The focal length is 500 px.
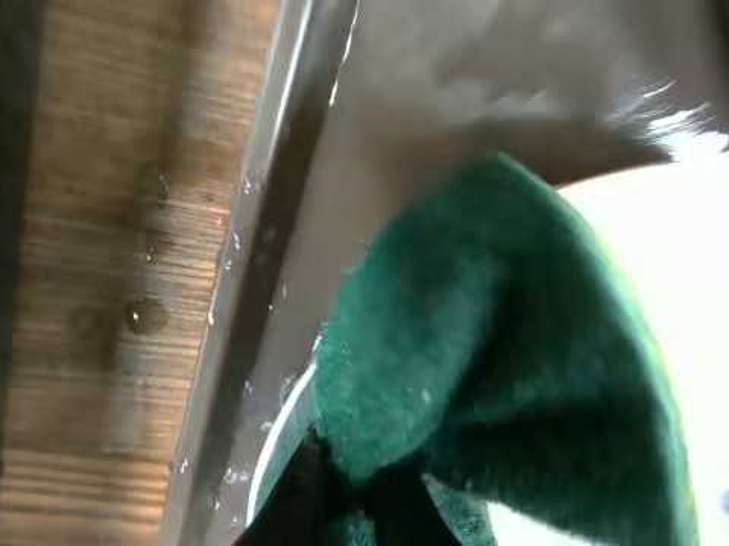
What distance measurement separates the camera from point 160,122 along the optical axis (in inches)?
3.63

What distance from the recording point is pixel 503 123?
0.342ft

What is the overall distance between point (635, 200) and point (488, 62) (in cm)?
4.7

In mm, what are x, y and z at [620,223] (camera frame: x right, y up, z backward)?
(59, 11, -114)

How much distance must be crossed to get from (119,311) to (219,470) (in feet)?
0.17

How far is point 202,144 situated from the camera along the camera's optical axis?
9.4 cm

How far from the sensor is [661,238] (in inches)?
4.61

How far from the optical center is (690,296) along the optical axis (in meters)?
0.13

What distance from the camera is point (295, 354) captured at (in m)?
0.12

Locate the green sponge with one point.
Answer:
(504, 349)

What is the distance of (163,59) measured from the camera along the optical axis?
3.47 inches

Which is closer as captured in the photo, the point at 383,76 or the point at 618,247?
the point at 383,76

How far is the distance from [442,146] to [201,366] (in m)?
0.07

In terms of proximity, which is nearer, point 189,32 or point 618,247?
point 189,32

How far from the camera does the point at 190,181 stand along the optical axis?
0.10 metres

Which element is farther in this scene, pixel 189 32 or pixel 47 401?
pixel 47 401

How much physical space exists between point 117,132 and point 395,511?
3.20 inches

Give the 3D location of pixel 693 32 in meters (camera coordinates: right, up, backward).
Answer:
(0.069, 0.050, -0.104)
